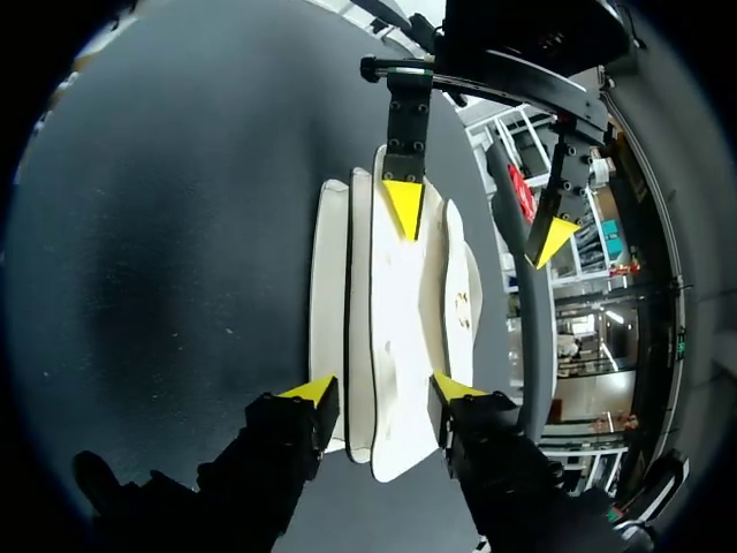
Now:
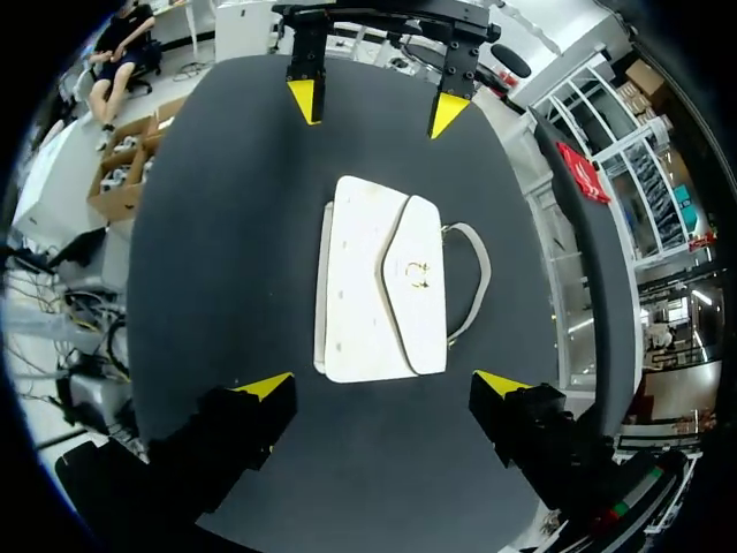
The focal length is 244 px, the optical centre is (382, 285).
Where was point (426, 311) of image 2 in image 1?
[468, 356]
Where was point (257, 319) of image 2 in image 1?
[213, 385]
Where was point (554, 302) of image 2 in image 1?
hidden
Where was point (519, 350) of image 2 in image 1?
[492, 374]
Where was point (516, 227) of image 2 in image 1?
[489, 246]
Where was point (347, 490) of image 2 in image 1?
out of view
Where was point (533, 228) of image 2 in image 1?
[498, 248]
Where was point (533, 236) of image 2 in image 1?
[499, 257]
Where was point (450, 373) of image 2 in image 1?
hidden
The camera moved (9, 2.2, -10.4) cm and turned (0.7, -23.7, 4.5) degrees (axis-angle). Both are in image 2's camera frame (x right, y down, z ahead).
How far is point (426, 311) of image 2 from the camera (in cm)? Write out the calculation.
In image 1: (468, 356)
Lens distortion: small
With the camera's turn undone = (468, 356) rotated by (-0.7, 23.7, -4.5) degrees = (619, 367)
Parallax in x = 619 - 426 = 193 px
Pixels from centre = 619 - 382 = 237 px
Depth = (focal length · move right - pixels from centre · move ahead) / parallax = (244 · 9 - 237 · (-10.4)) / 193 = (2196 - (-2464.8)) / 193 = 4660.8 / 193 = 24.1 cm
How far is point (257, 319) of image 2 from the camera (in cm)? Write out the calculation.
In image 1: (213, 385)
Lens distortion: too large to triangulate
Estimated depth ≈ 22.3 cm
